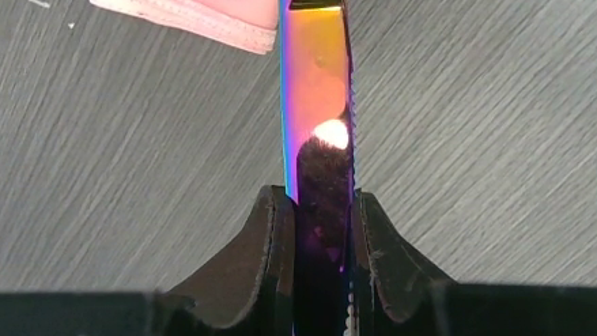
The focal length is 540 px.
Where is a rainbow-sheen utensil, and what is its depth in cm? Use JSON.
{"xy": [314, 37], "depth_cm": 14.0}
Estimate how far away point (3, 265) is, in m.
0.311
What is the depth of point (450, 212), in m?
0.237
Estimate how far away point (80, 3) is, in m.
0.236
